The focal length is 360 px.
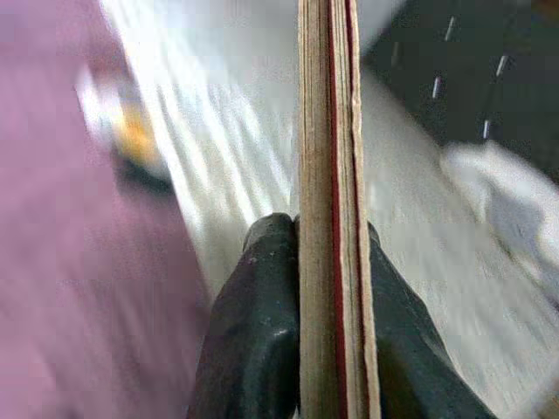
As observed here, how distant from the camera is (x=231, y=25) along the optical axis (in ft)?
2.464

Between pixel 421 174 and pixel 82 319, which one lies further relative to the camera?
pixel 421 174

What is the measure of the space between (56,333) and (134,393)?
43 mm

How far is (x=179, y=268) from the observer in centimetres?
22.1

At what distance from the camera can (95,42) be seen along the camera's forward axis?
1.069 ft

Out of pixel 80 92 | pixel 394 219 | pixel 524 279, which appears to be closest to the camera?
pixel 80 92

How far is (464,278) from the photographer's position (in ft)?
1.827

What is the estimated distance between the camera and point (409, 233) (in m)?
0.547

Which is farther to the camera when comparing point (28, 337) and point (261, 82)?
point (261, 82)

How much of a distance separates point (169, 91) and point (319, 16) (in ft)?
1.225

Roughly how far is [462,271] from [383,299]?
0.588 m

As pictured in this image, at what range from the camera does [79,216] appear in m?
0.204

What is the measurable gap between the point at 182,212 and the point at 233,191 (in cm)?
7.5

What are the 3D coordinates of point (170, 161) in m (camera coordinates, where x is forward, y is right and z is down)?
(0.327, -0.101, -0.043)

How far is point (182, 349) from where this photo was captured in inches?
6.94

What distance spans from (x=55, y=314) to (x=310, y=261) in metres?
0.149

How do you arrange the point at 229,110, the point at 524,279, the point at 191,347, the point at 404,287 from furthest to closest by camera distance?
the point at 524,279
the point at 229,110
the point at 191,347
the point at 404,287

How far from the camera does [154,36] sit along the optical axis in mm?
490

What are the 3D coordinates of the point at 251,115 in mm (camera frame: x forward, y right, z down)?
(498, -40, -130)

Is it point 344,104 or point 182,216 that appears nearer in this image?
point 344,104

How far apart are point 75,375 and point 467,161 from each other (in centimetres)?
110.6

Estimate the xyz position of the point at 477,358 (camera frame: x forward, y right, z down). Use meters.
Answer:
(0.413, 0.231, 0.176)

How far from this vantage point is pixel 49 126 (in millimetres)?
234
